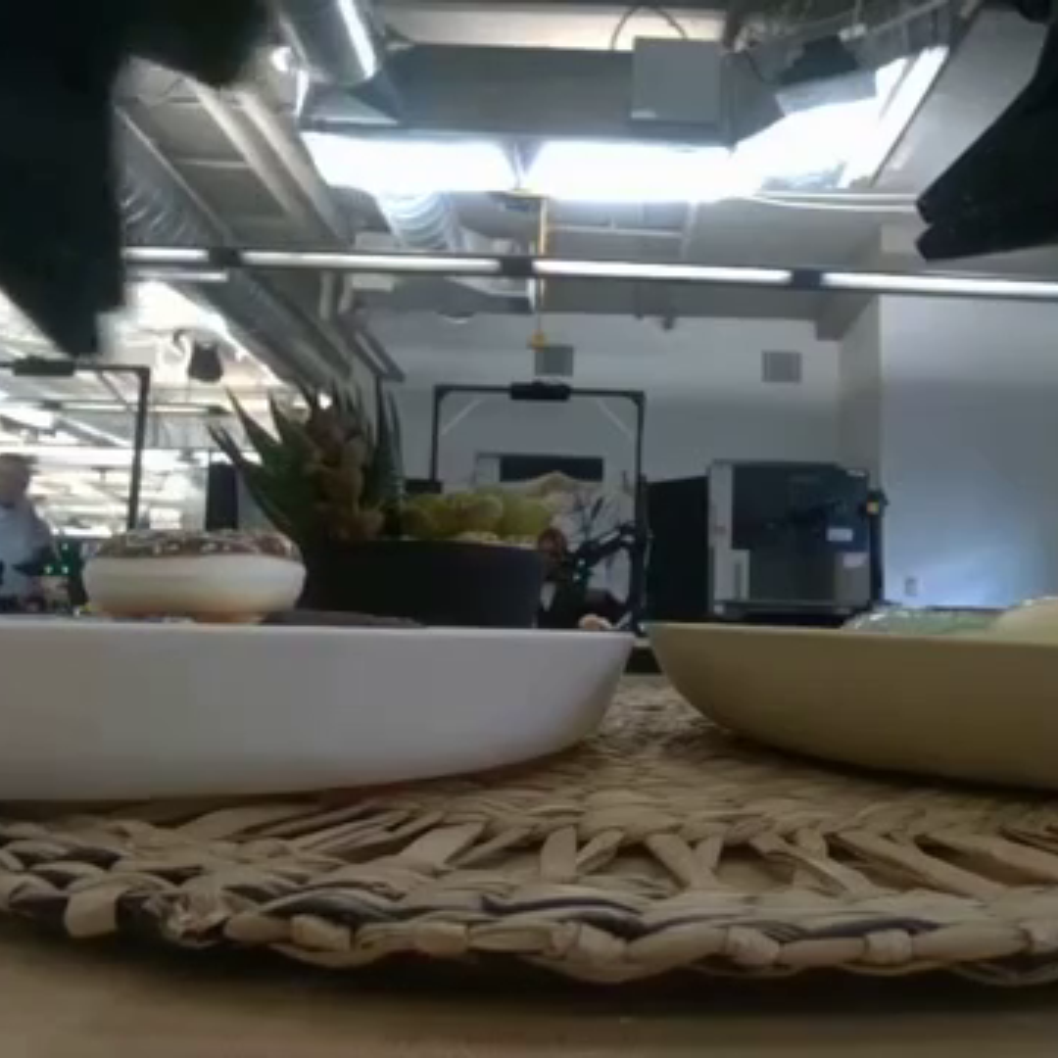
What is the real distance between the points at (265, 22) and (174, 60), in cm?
3.7
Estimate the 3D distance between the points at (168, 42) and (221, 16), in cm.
2.2
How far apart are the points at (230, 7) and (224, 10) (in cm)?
0.2
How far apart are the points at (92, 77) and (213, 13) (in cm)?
7.0
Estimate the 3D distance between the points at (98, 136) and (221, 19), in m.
0.079
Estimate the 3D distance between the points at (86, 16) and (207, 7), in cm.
6.3
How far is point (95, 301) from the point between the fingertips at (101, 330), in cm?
1.8
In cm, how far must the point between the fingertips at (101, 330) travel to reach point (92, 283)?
2.0
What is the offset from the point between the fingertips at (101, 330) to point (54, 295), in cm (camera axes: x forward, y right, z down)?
0.8, -1.7, -1.1
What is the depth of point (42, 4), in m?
0.222
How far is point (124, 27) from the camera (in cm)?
23.6
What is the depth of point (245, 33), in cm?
29.7
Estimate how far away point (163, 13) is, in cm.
28.6
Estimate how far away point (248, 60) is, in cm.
30.5
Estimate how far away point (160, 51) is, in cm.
30.1
